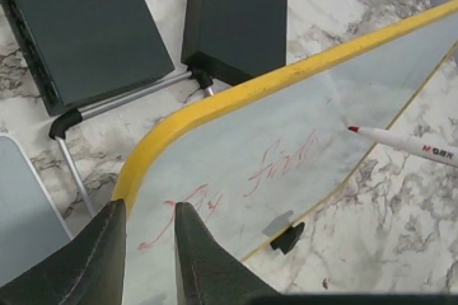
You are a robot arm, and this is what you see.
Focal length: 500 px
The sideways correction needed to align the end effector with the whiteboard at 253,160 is 4.2 cm right.
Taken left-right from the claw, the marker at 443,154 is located 15.1 cm right.
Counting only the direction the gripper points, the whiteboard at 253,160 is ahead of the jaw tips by 5.5 cm.
